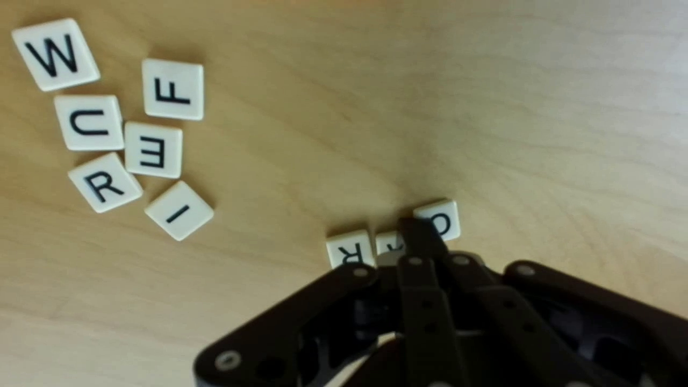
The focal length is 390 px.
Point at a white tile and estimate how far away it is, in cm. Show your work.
Position in the image: (51, 42)
Opposite edges: (28, 67), (85, 41)
Apparent size = √((85 − 28)² + (67 − 41)²) = 63 px
Real size ≈ 2.0 cm
Distance = focal length × real size ÷ apparent size = 390 × 2.0 ÷ 63 = 12.4 cm
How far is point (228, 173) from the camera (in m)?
0.15
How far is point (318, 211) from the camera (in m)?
0.17
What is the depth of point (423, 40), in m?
0.14
